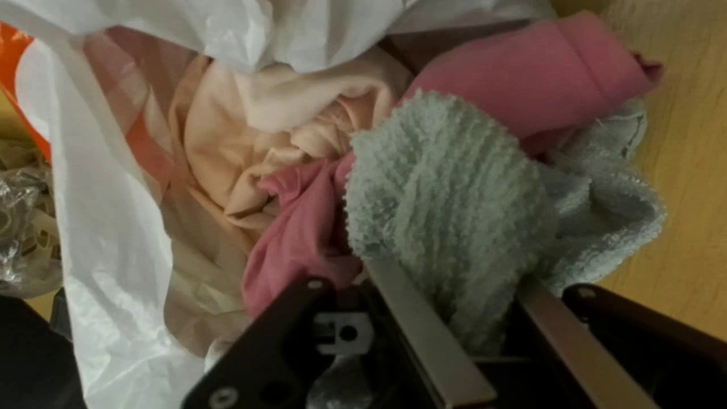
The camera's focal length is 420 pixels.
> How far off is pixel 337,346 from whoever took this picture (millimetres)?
113 mm or so.
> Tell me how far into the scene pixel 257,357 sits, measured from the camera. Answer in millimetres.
Its depth is about 90 mm.
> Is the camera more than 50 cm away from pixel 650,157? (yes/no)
No
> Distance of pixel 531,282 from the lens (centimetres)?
11.3 cm, roughly.
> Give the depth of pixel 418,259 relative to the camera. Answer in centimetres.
Roughly 12.2 cm from the viewpoint.
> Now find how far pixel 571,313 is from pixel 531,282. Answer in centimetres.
~1.6 cm
